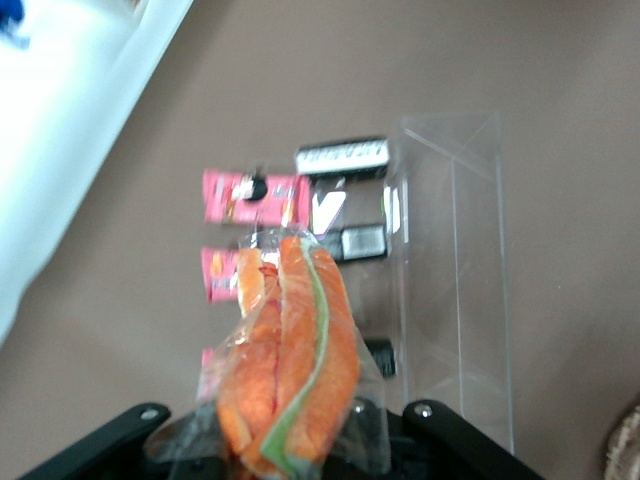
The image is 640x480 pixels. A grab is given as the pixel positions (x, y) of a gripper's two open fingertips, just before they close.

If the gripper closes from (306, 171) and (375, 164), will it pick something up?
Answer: No

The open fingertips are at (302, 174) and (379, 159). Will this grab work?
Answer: No

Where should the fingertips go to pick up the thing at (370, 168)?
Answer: [[342, 138], [349, 195]]

